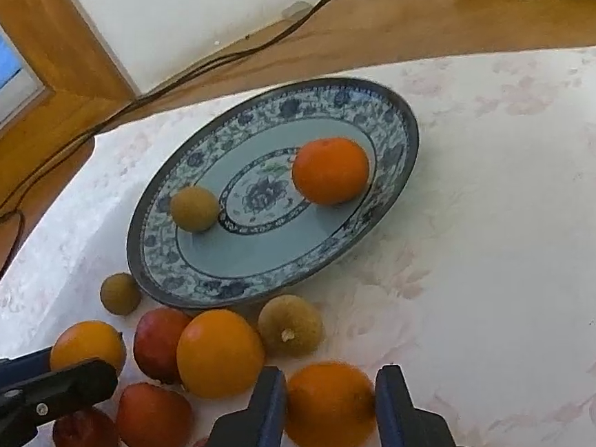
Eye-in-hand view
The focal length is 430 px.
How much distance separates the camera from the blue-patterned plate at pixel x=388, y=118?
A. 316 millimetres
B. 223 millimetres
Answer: B
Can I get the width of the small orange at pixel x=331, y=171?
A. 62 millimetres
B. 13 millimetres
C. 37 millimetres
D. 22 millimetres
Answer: C
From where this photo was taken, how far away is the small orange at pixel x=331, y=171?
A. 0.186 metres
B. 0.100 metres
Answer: A
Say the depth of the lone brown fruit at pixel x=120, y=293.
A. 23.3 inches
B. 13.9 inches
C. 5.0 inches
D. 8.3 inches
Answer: D
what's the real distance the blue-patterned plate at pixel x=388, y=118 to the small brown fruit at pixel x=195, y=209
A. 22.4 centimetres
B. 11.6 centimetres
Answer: B
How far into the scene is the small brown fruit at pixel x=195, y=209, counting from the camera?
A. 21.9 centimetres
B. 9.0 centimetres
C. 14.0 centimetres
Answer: A
